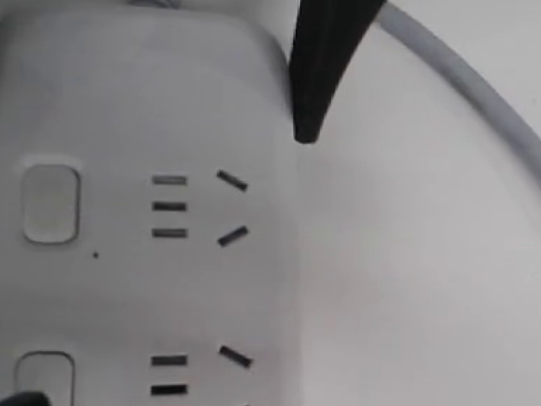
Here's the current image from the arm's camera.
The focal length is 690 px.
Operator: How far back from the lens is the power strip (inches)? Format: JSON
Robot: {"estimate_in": 6.3}
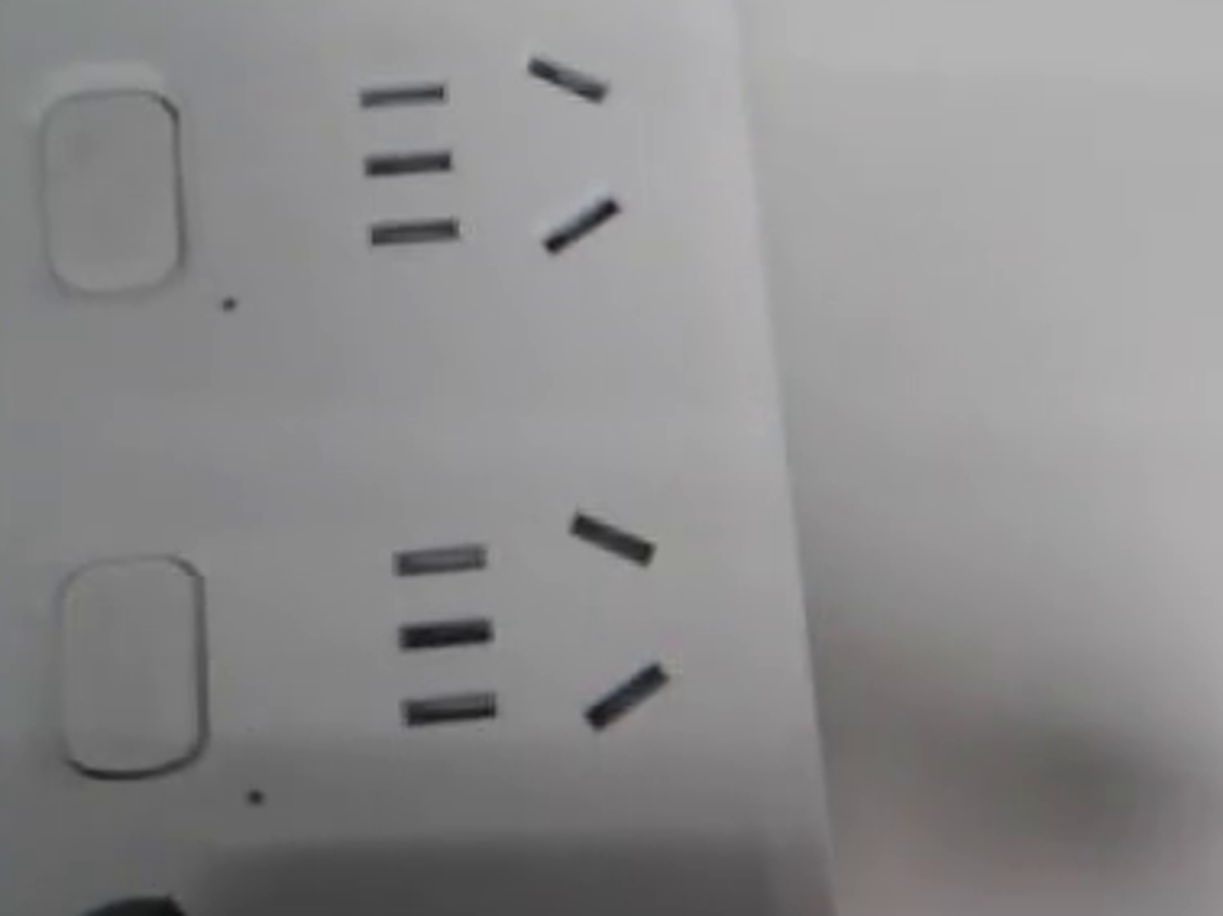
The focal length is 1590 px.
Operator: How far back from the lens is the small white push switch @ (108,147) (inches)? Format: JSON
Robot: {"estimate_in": 5.1}
